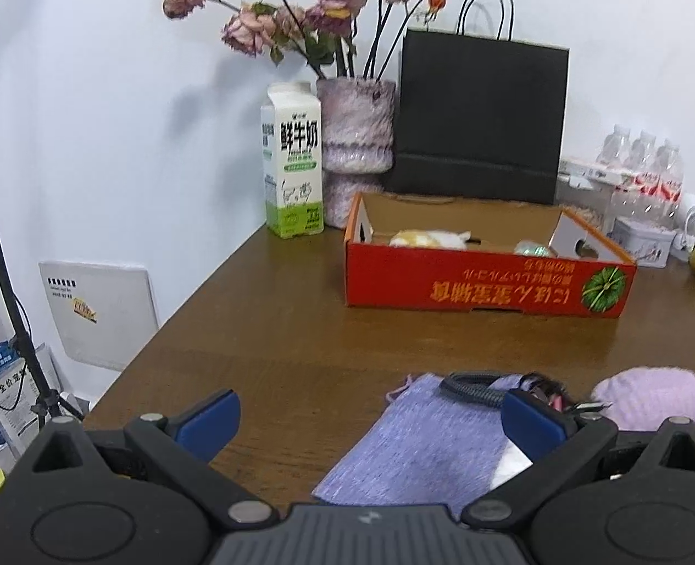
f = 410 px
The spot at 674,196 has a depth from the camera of 58 cm.
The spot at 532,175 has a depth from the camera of 57 cm.
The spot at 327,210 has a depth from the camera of 65 cm.
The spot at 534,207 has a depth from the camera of 58 cm.
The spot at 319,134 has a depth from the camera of 58 cm.
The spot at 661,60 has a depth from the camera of 52 cm.
